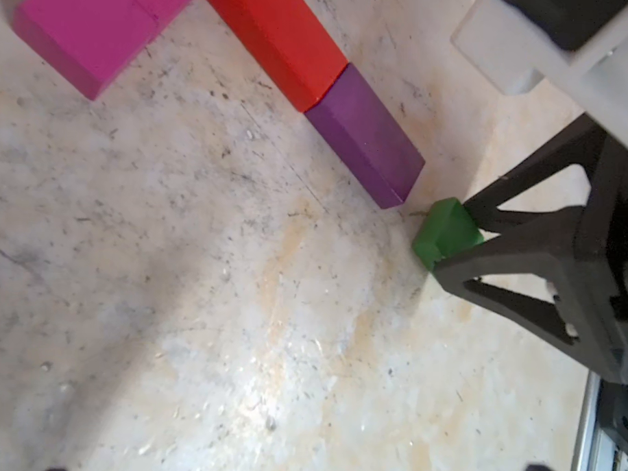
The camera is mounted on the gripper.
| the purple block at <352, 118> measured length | 5.8 cm |
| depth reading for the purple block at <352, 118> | 20.1 cm |
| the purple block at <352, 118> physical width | 3.1 cm |
